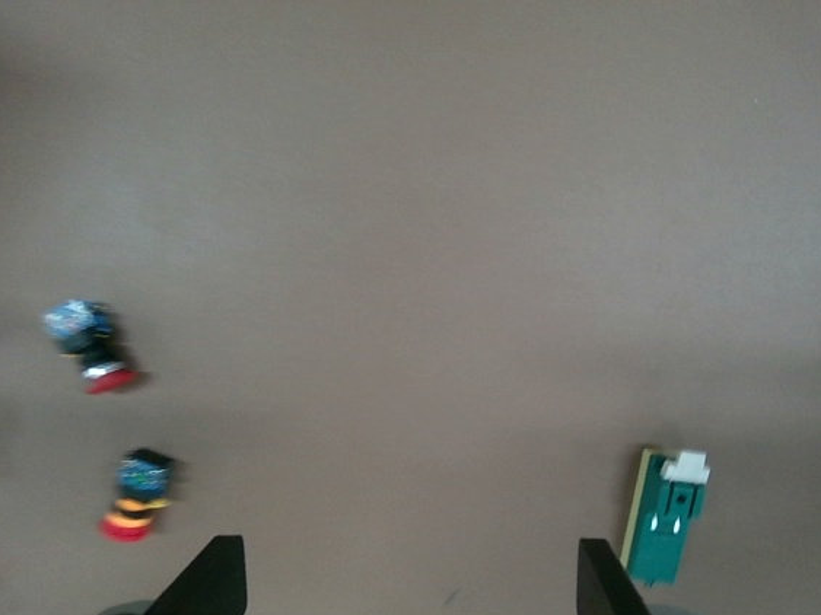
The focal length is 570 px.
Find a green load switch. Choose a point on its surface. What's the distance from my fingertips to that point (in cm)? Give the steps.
Where the fingertips would meet: pixel (410, 569), depth ≈ 16.4 cm
Green load switch: pixel (672, 477), depth ≈ 48.9 cm
Forward = object depth - fingertip depth = 48.9 - 16.4 = 32.5 cm
Right of the fingertips ≈ 20.7 cm
Down from the fingertips ≈ 4.3 cm
Distance = sqrt(forward^2 + right^2 + down^2) = sqrt(32.5^2 + 20.7^2 + 4.3^2) = 38.8 cm
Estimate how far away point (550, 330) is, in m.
0.516
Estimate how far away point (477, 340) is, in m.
0.514
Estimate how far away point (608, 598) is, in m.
0.119
